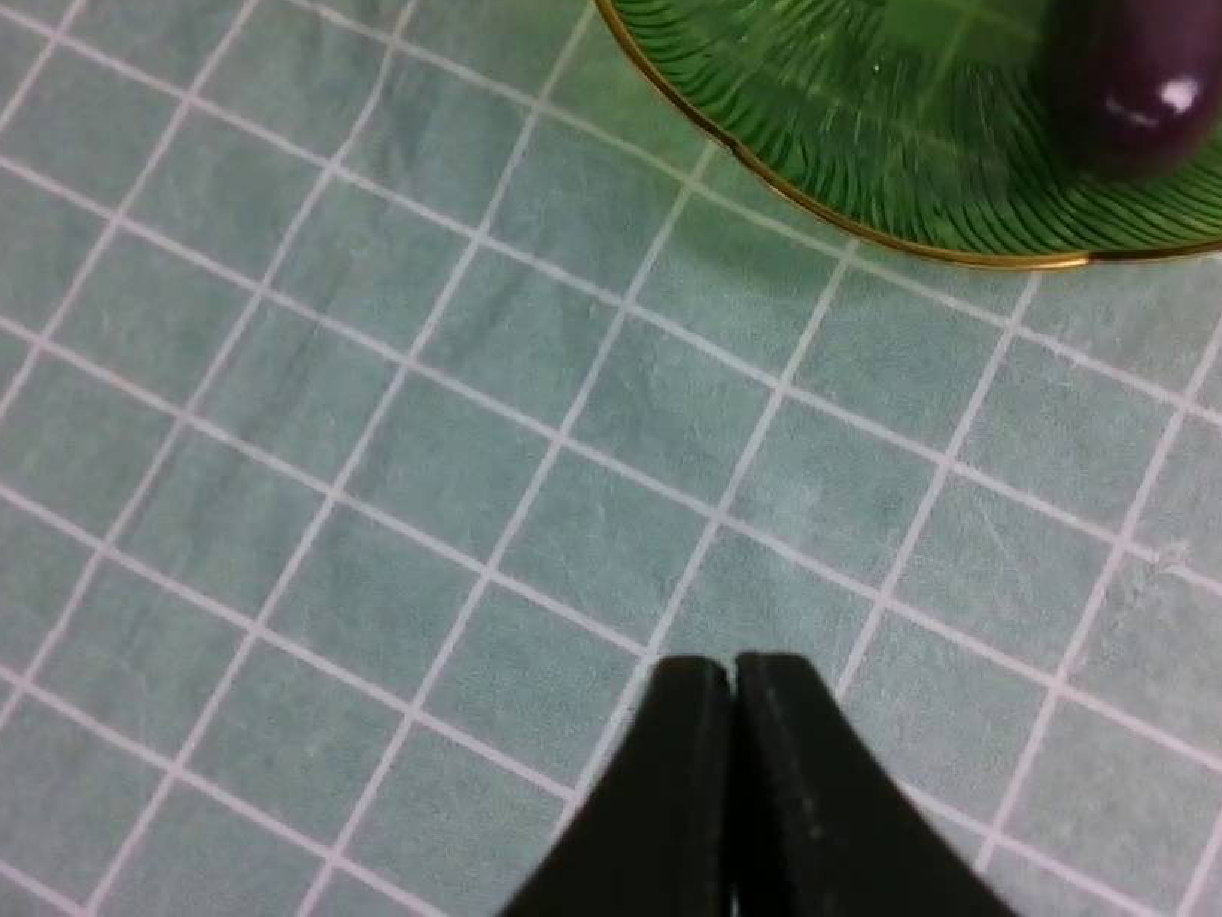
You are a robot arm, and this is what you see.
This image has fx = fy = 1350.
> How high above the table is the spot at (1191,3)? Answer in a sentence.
Its height is 1.8 inches.
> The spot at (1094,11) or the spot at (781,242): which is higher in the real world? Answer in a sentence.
The spot at (1094,11) is higher.
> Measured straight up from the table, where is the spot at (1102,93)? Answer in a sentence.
Its height is 1.6 inches.
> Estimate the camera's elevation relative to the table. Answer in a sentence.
It's 13.8 inches up.
